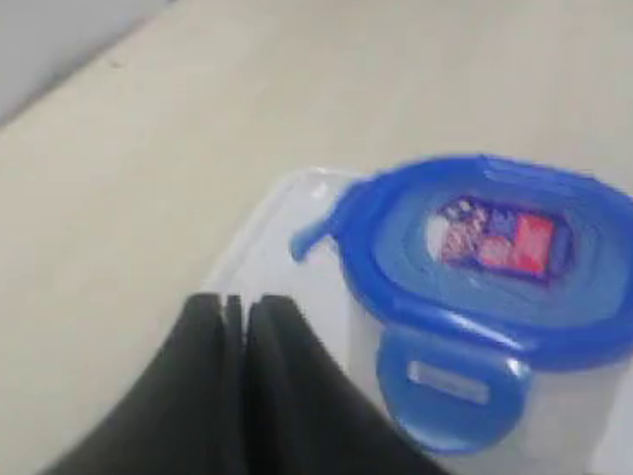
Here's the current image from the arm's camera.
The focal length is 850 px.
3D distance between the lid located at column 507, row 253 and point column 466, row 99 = 45.1 centimeters.
